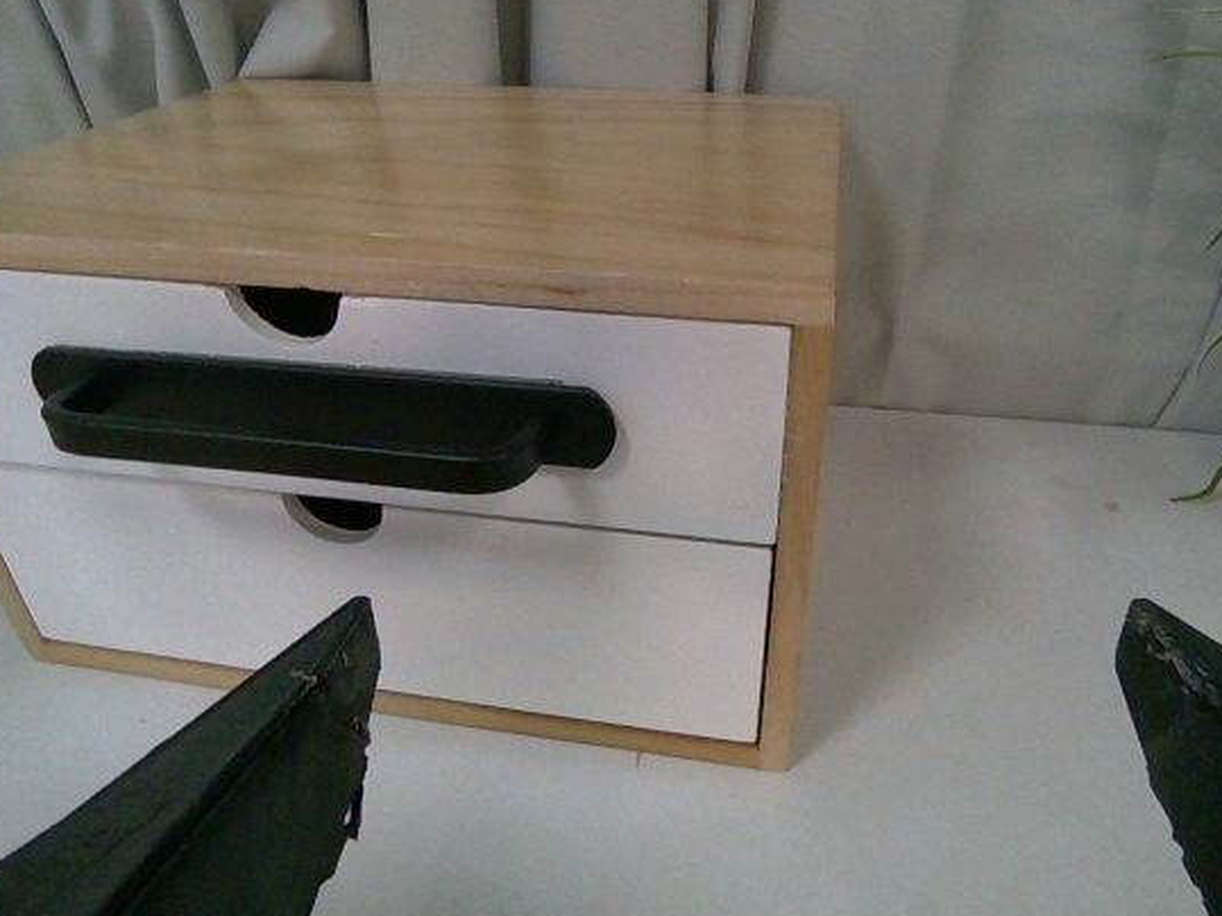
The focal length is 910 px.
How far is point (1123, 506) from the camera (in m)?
0.515
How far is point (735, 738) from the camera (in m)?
0.355
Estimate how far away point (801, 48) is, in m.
0.480
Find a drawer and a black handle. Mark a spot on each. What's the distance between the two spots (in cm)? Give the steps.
Drawer: pixel (613, 626), depth: about 33.3 cm
Black handle: pixel (406, 429), depth: about 28.1 cm
Offset in the image plane: about 9.6 cm
Depth offset = 33.3 - 28.1 = 5.2 cm
Total distance = sqrt(offset in the image plane^2 + depth offset^2) = sqrt(9.6^2 + 5.2^2) = 10.9 cm
